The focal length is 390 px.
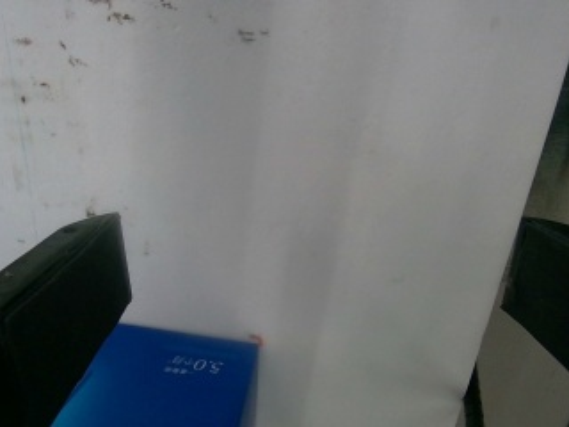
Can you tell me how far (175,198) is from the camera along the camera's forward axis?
0.232 m

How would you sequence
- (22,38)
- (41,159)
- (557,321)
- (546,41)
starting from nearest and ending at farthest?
(557,321) → (546,41) → (22,38) → (41,159)

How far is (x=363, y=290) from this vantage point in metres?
0.240

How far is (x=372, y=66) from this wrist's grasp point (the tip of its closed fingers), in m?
0.124

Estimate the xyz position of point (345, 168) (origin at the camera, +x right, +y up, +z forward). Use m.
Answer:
(0.034, 0.025, 0.217)

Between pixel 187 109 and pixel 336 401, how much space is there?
0.714 feet

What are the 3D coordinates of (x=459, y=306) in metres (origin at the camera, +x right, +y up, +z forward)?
(0.108, -0.057, 0.238)

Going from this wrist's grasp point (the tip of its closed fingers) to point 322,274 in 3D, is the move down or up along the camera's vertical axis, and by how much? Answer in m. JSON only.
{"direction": "down", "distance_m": 0.030}

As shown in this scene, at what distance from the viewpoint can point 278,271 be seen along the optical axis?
0.242m

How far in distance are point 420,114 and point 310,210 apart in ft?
0.259

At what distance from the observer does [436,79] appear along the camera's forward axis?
0.198 meters

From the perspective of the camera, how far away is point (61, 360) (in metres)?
0.067

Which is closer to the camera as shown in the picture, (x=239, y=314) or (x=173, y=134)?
(x=173, y=134)

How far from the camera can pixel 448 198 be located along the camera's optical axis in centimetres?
21.7

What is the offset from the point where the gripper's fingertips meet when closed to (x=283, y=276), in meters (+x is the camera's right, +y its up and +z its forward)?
(-0.008, -0.032, 0.129)

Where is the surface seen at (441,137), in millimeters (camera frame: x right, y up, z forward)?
(84, 40, 206)

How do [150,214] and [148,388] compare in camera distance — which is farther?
[150,214]

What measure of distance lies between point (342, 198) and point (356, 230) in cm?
2.1

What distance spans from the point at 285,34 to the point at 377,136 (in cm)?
7.1

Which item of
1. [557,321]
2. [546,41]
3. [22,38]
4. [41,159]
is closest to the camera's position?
[557,321]

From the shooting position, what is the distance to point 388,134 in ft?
0.684

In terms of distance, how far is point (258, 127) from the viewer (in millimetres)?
214

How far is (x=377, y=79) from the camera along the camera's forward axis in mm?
200

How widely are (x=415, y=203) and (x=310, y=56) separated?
9.9 centimetres

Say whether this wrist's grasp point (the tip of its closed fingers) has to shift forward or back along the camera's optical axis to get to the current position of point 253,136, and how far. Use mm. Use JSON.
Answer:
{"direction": "forward", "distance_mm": 102}

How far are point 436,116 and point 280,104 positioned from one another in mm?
83
